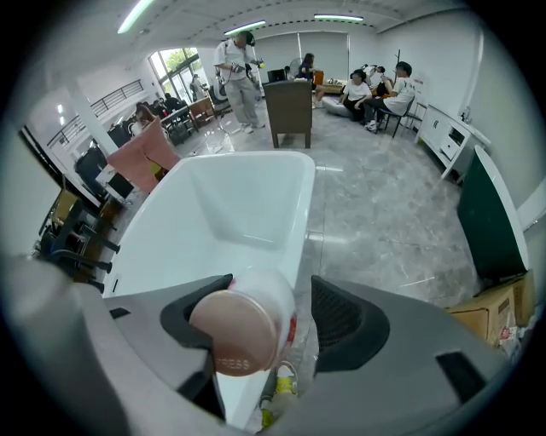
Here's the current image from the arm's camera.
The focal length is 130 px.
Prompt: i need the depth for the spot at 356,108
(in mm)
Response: Approx. 1699 mm.

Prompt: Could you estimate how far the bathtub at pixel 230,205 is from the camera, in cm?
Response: Approx. 66.8 cm.

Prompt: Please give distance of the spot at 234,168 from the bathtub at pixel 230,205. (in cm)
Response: Approx. 21.5 cm.

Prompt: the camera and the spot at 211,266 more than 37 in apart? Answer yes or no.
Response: No.

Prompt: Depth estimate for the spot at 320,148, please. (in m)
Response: Approx. 1.457 m.

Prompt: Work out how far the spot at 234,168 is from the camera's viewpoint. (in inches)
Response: Approx. 20.8 in.

